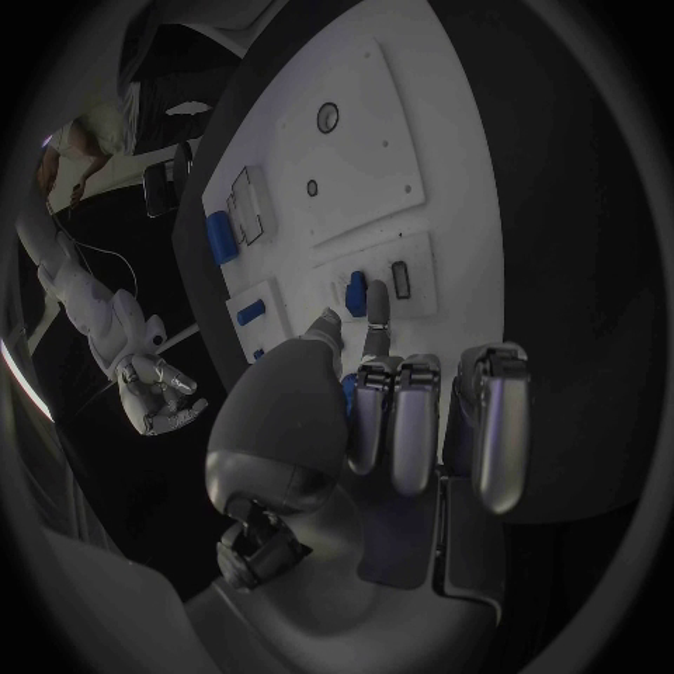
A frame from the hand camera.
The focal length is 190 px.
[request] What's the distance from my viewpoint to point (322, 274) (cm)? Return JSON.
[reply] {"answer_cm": 17.4}
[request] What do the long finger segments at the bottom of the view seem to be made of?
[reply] Metal or hard plastic
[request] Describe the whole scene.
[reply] A robot hand reaches over a white table, with its fingers near a small blue piece on a white board. Other blue pieces and a larger white board with holes are on the table. Another robot arm and part of a person can be seen to the left, and the surroundings are dark.
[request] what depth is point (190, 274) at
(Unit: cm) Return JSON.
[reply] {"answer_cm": 40.9}
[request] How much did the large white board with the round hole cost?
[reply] The photo doesn't show what the board cost, so I can't tell.
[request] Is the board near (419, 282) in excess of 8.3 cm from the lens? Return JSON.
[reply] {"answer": true}
